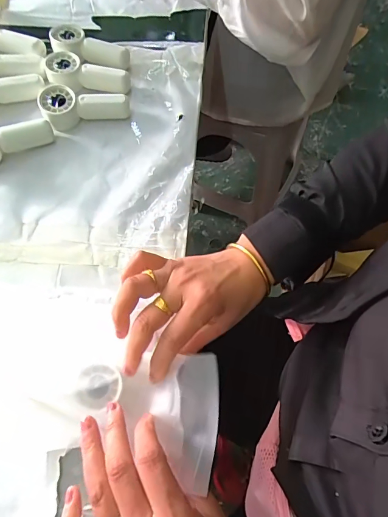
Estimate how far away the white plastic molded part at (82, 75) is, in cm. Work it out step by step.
Edges: (44, 62), (129, 91)
True size ≈ 12.2 cm
Size in the image = √((129 - 44)² + (91 - 62)²) = 90 px
Focal length ≈ 360 px
Distance = focal length × true size / size in the image = 360 × 12.2 / 90 = 48.8 cm
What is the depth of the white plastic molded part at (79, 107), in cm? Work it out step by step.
Edges: (37, 101), (129, 115)
True size ≈ 12.3 cm
Size in the image = √((129 - 37)² + (115 - 101)²) = 93 px
Distance = focal length × true size / size in the image = 360 × 12.3 / 93 = 47.6 cm
